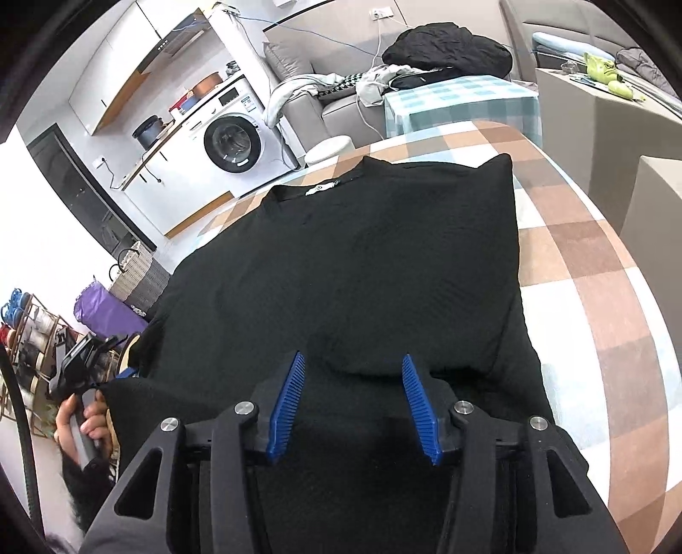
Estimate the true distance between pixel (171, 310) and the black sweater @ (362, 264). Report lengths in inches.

Around 13.2 inches.

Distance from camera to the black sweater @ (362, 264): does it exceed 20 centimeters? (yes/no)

Yes.

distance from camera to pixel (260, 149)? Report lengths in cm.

Around 166.5 centimeters.

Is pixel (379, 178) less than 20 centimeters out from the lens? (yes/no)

No.

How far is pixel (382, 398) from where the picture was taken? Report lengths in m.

Around 0.160 meters.

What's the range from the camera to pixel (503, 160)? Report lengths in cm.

Around 23.6 centimeters.

